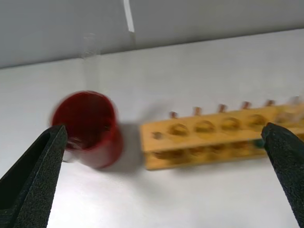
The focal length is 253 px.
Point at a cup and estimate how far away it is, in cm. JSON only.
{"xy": [85, 125], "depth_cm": 36.0}
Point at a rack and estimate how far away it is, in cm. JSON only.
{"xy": [231, 129], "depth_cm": 28.5}
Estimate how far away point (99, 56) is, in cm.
45.0
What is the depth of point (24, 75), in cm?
45.0
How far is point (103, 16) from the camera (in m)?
0.385
